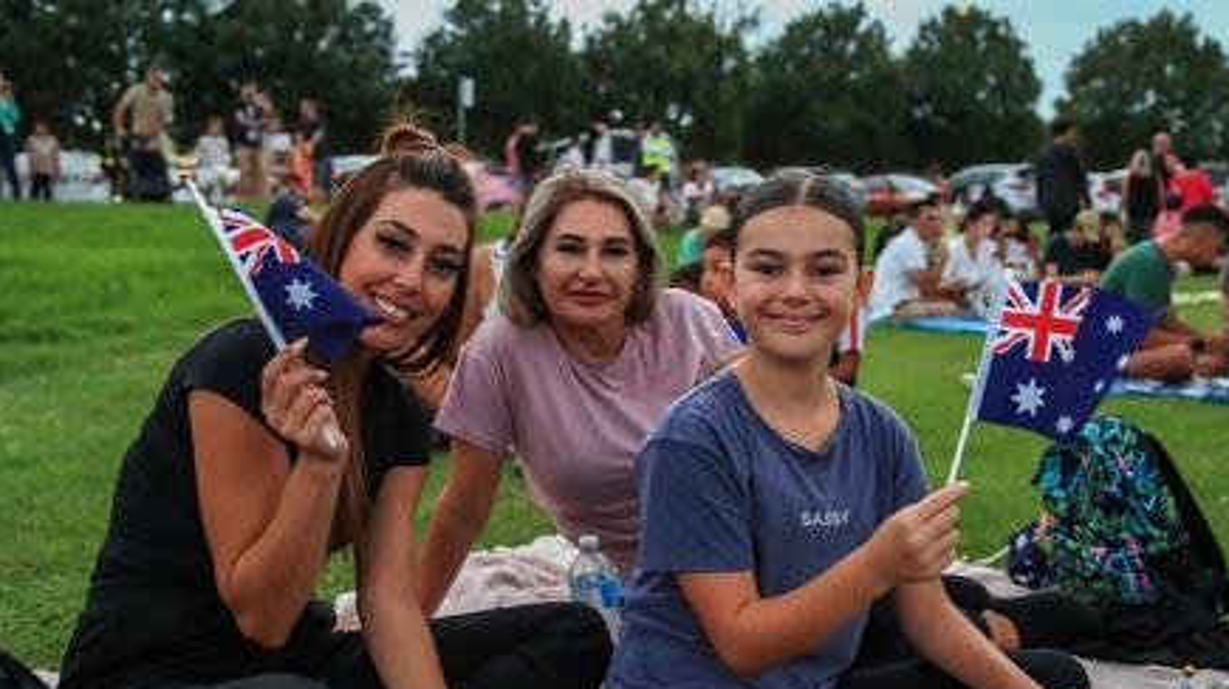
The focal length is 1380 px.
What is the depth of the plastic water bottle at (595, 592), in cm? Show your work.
Endpoints: (585, 535), (613, 637)
Actual size ≈ 33.7 cm
Apparent size = √((613 - 585)² + (637 - 535)²) = 106 px
Distance = focal length · actual size / apparent size = 1380 · 33.7 / 106 = 438.7 cm
